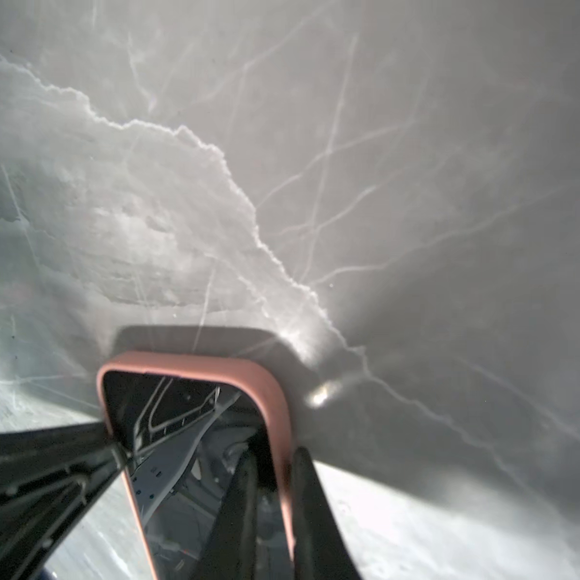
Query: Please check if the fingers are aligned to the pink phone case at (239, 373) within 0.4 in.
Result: no
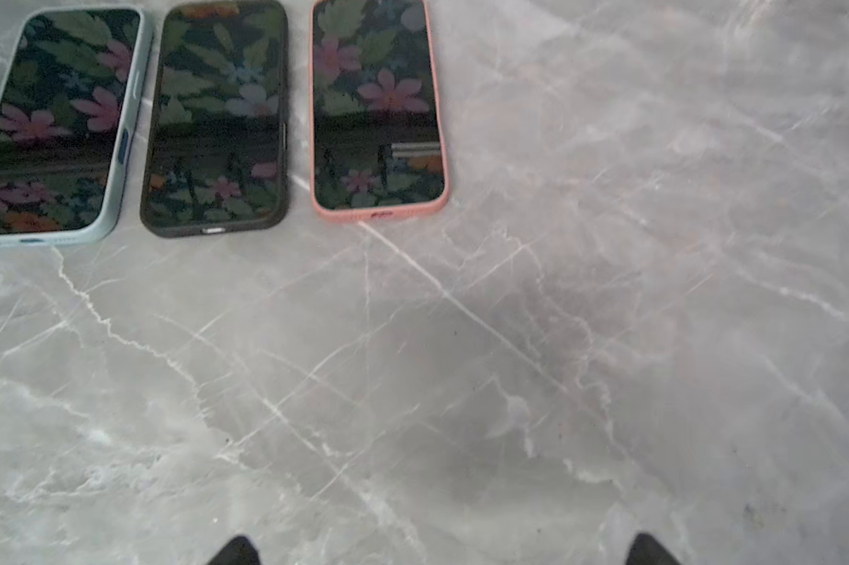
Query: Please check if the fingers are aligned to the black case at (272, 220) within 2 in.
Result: no
